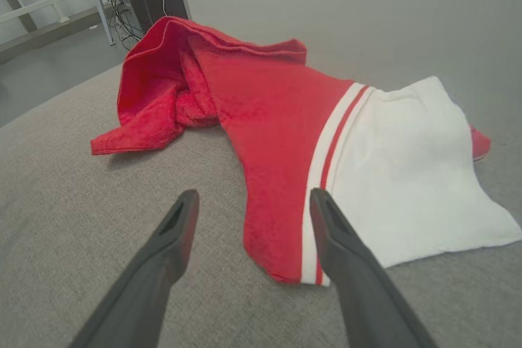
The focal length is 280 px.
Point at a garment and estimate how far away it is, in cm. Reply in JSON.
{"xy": [303, 124], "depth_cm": 20.5}
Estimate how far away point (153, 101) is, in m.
0.271
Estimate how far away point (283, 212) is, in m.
0.161
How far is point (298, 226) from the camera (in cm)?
15.7
